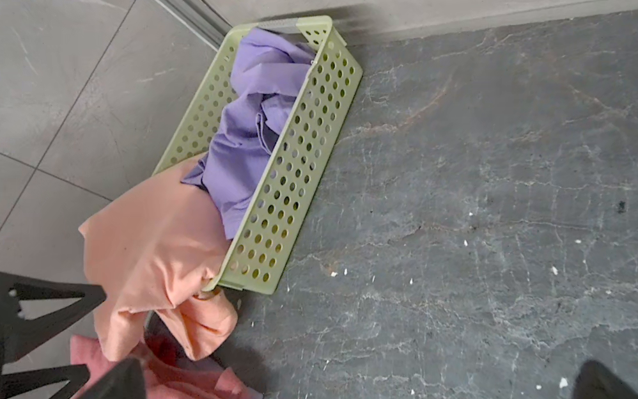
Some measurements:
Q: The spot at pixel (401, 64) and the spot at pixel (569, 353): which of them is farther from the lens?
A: The spot at pixel (401, 64)
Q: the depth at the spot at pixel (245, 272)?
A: Approximately 0.434 meters
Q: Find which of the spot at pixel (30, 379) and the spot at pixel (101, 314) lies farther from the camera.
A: The spot at pixel (101, 314)
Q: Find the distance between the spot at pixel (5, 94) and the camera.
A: Approximately 0.520 meters
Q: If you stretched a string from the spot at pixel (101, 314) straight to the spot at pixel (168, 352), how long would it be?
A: Approximately 0.115 meters
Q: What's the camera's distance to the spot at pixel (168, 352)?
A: Approximately 0.516 meters
